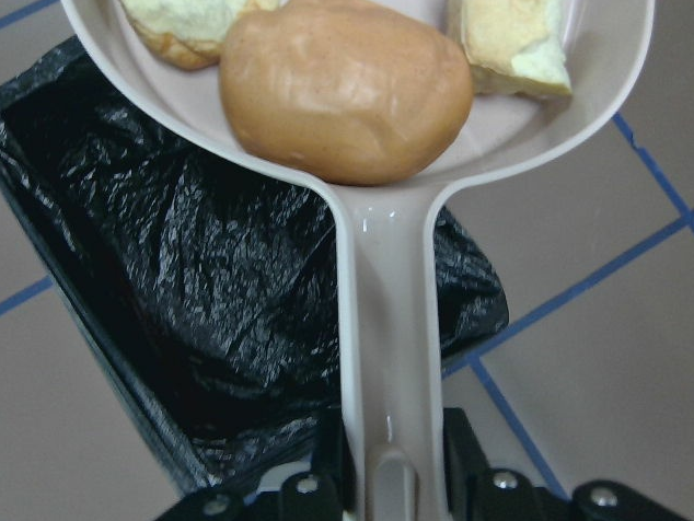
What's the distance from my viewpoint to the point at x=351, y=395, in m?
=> About 0.143 m.
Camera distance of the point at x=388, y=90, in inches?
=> About 7.6 in.
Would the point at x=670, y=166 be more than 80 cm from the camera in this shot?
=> No.
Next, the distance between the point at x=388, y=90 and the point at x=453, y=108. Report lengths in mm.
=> About 28 mm.
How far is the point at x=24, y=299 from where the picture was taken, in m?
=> About 0.397 m.
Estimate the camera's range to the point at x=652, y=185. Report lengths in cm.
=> About 47.3 cm.
